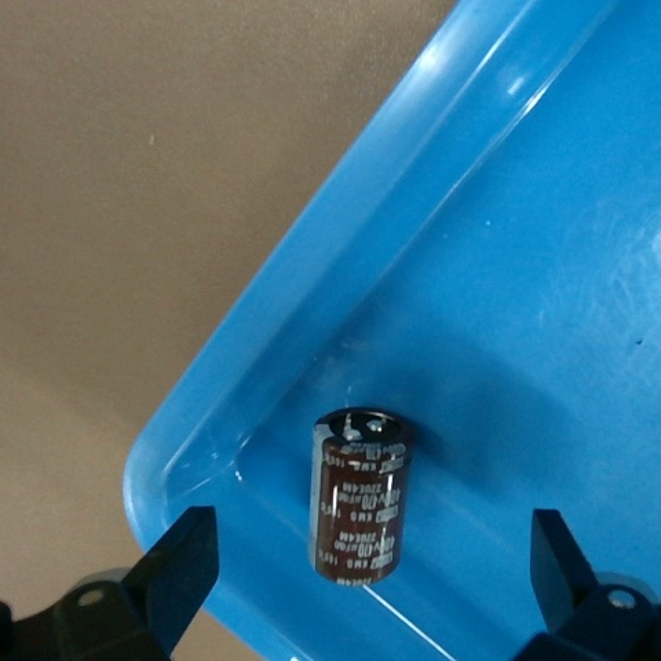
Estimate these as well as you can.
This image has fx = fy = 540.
side-to-side offset of the capacitor at (362, 455) from fingertips
Reply in plain English. Compared with the fingertips, the capacitor at (362, 455) sits off to the side by 0.002 m left.
In the tool frame, what's the up-or-down component of the offset to the capacitor at (362, 455) from the tool axis? Reply in plain English. From the hand camera's perspective, the capacitor at (362, 455) is offset from the gripper centerline by 0.031 m up.
